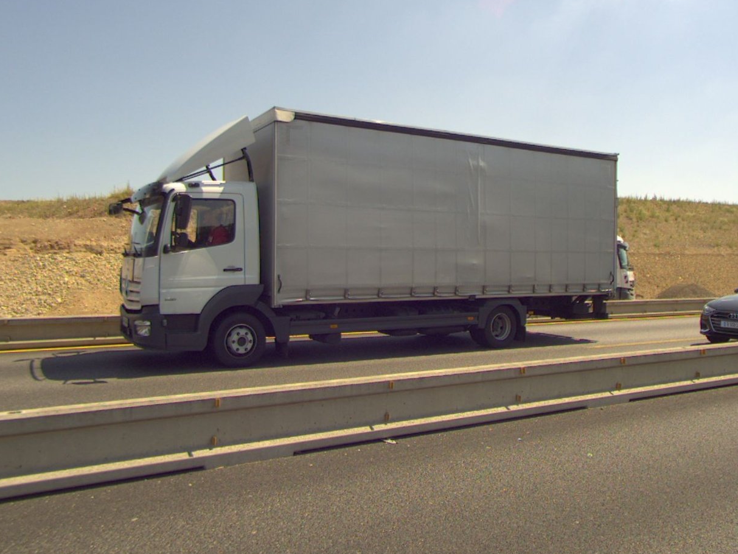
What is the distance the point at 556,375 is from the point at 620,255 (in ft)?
23.0

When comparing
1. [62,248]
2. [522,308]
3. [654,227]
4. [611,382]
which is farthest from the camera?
[654,227]

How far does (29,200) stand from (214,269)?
49.1m

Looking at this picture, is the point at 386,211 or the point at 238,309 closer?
the point at 238,309

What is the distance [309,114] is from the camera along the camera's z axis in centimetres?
887

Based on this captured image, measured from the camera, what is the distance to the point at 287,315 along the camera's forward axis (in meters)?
8.78

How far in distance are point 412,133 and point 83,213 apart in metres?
34.9

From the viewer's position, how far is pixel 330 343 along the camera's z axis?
10.4m

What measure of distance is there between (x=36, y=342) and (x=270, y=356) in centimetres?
435

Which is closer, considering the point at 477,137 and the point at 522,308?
the point at 477,137

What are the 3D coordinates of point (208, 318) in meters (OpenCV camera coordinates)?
(-2.19, 0.54, 8.17)

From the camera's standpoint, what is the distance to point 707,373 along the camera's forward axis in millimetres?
7498

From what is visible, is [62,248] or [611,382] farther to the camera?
[62,248]

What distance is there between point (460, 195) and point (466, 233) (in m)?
0.64

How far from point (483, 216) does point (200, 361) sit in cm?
518

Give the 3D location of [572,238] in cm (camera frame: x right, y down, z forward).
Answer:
(390, -71, 1153)

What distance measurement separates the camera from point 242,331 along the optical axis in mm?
8381

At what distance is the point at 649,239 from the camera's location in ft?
214

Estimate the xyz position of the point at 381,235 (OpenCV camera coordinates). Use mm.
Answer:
(194, -624, 9342)

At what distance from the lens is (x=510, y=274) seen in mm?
10615

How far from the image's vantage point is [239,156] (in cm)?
848

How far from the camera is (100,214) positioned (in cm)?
3899

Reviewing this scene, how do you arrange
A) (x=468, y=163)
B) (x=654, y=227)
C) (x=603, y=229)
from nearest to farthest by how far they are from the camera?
(x=468, y=163) < (x=603, y=229) < (x=654, y=227)
